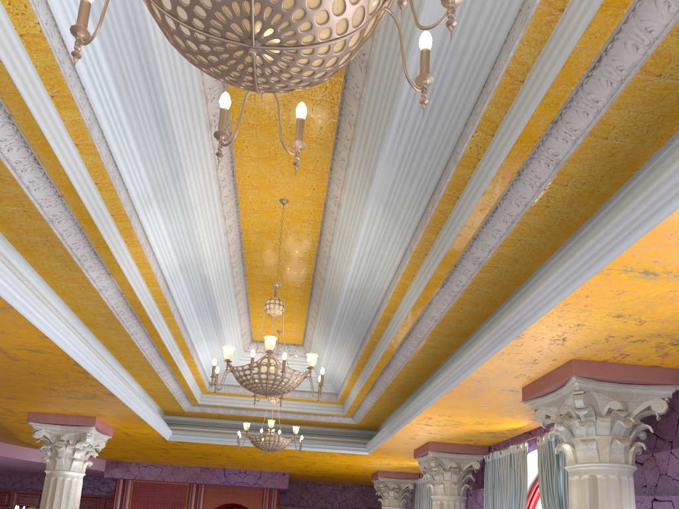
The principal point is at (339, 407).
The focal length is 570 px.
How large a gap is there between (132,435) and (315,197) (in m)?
6.81

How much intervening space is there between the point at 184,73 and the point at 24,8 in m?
1.18

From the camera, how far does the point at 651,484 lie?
5.48 meters

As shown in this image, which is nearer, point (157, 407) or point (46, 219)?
point (46, 219)

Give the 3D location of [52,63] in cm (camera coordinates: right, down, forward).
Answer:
(-162, -193, 319)

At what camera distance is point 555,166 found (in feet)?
11.0

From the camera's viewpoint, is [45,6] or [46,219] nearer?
[45,6]

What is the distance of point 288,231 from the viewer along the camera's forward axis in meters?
6.45

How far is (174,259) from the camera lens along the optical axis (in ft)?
20.0

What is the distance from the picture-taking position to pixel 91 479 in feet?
57.6

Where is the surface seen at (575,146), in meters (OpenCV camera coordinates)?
(1.32, -1.45, 3.17)

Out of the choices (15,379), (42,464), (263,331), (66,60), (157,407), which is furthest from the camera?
(42,464)

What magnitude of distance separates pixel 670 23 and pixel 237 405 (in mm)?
9238

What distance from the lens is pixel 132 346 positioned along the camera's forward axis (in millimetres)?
7185

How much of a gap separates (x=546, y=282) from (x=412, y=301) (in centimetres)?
189

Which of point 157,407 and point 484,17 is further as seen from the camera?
point 157,407

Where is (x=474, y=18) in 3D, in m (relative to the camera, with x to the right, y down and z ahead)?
(0.74, -2.14, 3.12)

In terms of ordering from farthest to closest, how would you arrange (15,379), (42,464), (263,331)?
(42,464) > (263,331) > (15,379)

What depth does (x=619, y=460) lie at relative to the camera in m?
5.12

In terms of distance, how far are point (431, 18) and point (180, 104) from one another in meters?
1.87

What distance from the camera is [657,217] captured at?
9.40ft

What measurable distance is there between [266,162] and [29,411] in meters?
6.03

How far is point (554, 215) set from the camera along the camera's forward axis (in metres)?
3.84
